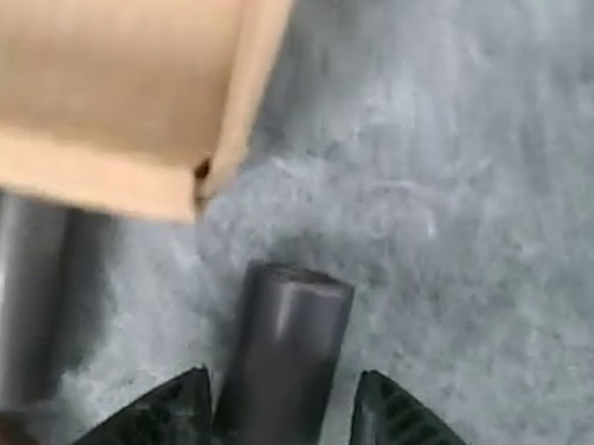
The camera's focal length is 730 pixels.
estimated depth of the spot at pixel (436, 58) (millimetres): 128
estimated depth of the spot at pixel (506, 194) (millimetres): 130
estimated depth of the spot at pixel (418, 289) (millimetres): 130
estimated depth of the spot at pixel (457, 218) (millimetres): 130
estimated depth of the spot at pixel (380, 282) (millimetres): 130
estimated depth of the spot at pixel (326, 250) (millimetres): 129
